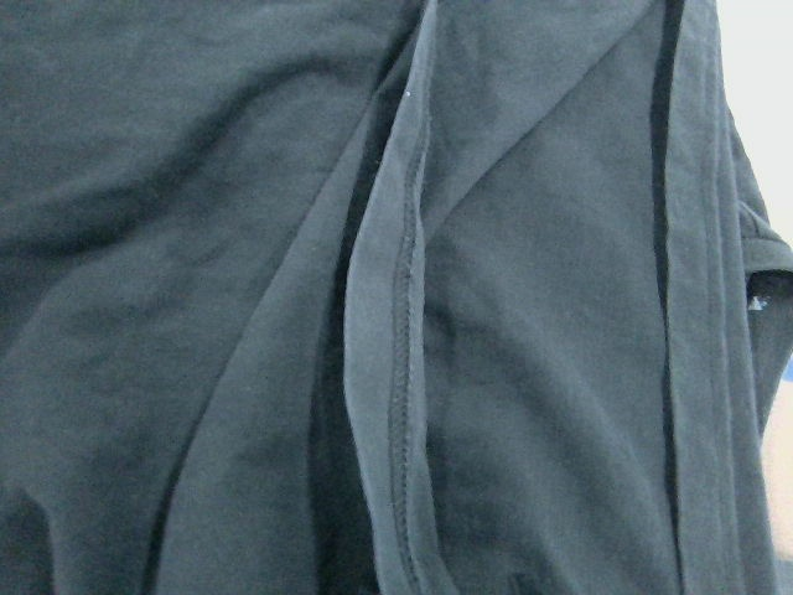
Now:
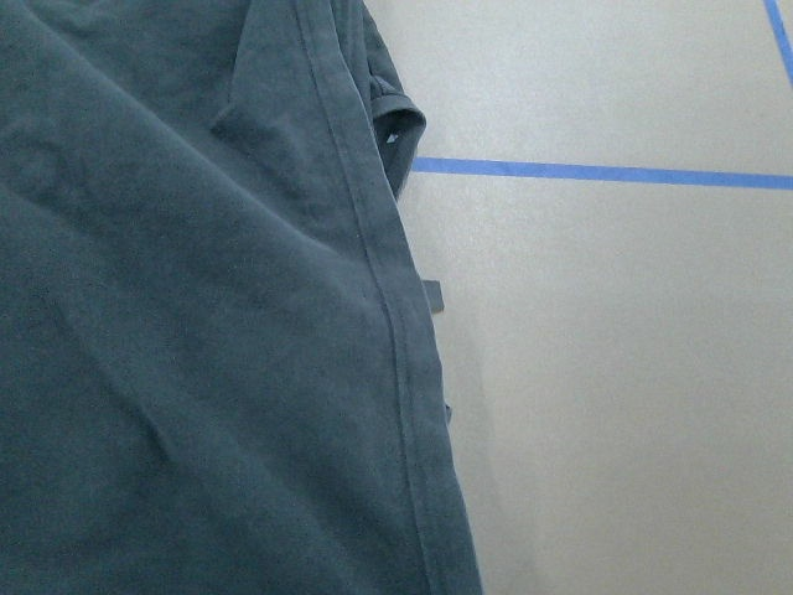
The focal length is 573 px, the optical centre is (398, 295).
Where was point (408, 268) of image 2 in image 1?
out of view
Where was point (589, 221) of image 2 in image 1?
out of view
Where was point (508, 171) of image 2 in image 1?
out of view
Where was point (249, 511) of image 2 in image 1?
out of view
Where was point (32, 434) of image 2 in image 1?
out of view
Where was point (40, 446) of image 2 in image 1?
out of view
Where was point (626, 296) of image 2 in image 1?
out of view
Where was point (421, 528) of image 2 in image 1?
out of view
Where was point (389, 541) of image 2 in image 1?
out of view
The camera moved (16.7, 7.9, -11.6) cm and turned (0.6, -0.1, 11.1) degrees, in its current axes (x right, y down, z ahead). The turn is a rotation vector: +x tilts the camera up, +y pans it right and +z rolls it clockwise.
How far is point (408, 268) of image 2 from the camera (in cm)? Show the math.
Match in image 1: out of view, so can't triangulate
Depth by eye ≈ 28.9 cm
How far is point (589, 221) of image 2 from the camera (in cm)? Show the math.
Match in image 1: out of view, so can't triangulate
Depth by eye ≈ 33.3 cm
